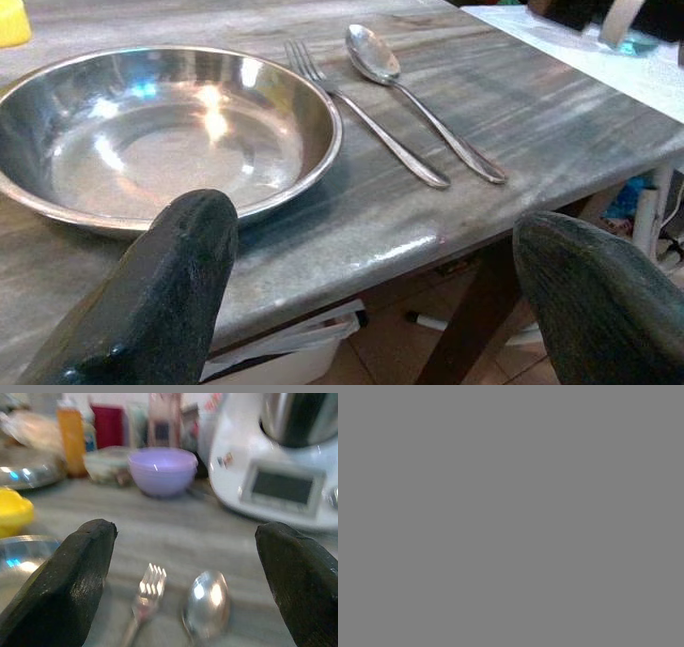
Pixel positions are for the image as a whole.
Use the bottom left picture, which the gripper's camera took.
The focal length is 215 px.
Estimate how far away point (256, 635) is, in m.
0.189
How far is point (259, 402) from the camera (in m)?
0.436
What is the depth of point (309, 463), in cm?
36.0
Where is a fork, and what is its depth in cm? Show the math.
Position in the image: (145, 596)
Edges: (133, 603), (155, 611)
Apparent size = √((155 − 133)² + (611 − 603)²) = 23 px
Actual size ≈ 2.3 cm
Depth = focal length × actual size / apparent size = 215 × 2.3 / 23 = 21.5 cm
